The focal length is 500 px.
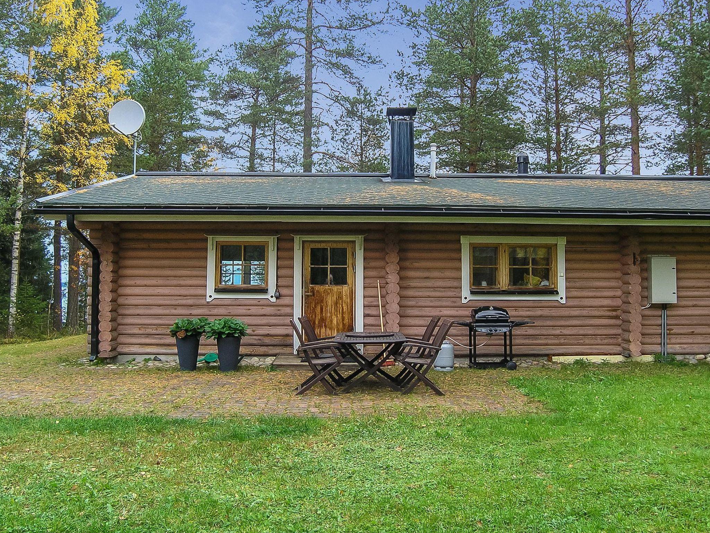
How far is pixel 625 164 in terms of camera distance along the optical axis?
18.2 m

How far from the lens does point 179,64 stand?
18.0 metres

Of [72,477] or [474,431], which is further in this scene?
[474,431]

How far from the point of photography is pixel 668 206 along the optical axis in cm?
833

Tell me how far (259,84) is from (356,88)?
11.8ft

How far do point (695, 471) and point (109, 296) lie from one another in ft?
26.6

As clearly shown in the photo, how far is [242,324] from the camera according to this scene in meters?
7.78

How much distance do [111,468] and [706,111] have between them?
18612mm

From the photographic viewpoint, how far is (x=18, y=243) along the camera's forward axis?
1429 cm

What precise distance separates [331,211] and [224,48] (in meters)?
14.4

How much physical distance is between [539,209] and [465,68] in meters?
9.87

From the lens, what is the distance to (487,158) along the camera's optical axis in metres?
16.8

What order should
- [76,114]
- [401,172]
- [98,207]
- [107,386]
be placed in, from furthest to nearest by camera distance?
[76,114]
[401,172]
[98,207]
[107,386]

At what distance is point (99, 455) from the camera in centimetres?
387

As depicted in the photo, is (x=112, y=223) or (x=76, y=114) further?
(x=76, y=114)

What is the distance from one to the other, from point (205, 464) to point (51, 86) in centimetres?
1565

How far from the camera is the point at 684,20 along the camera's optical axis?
16.3 meters

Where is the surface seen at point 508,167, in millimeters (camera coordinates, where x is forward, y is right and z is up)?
(18060, 5556, 3588)

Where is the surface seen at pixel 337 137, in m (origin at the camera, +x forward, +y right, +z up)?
(19.08, -0.68, 4.90)

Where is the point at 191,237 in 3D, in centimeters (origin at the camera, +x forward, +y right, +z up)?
(862, -282, 49)

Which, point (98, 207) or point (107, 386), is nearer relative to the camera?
point (107, 386)

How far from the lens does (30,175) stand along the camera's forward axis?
1542cm

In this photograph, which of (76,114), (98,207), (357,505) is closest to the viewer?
(357,505)
